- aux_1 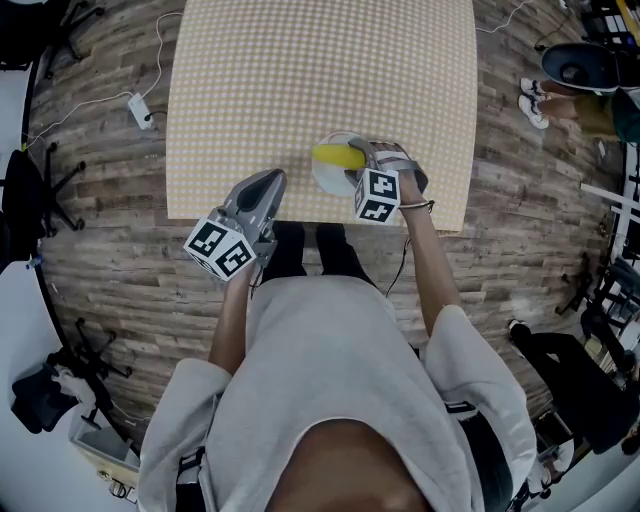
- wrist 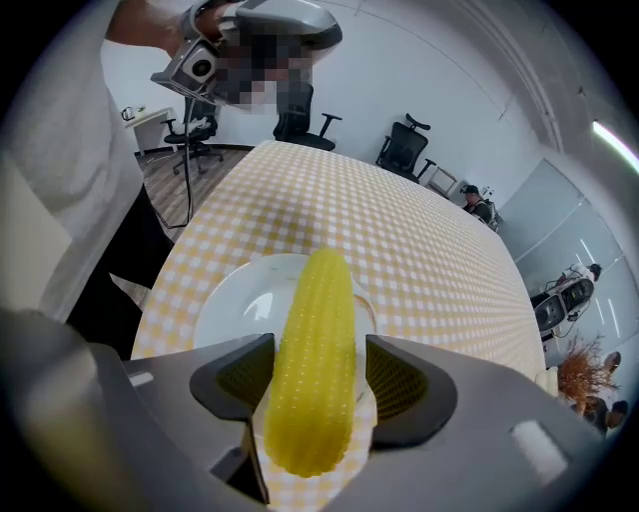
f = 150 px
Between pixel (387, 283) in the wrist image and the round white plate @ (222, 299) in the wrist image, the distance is 17.5 centimetres.
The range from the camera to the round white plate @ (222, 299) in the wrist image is 11.2 centimetres.
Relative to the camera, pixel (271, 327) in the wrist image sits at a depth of 11.9 centimetres.
